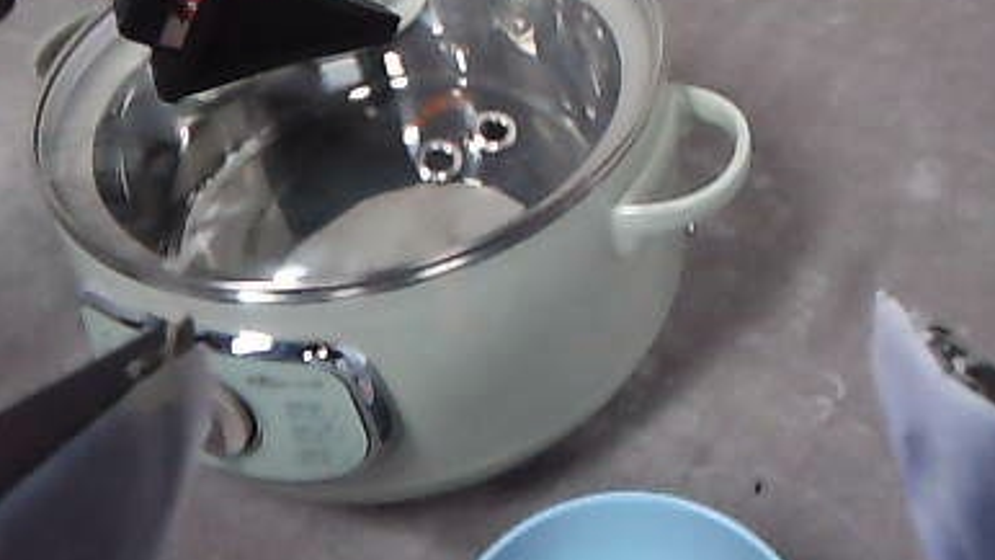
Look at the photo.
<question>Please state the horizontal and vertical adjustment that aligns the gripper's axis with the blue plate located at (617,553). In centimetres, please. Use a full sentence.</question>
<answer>To face the blue plate head-on, the hand should translate 2.3 cm right and 20.3 cm down.</answer>
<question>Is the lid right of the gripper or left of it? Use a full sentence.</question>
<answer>To bring the tool in line with the lid, nudge it left.</answer>
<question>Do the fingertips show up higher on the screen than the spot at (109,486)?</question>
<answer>Yes.</answer>
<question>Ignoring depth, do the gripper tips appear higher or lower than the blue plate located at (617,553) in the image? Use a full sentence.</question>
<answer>The gripper tips are higher in the image.</answer>
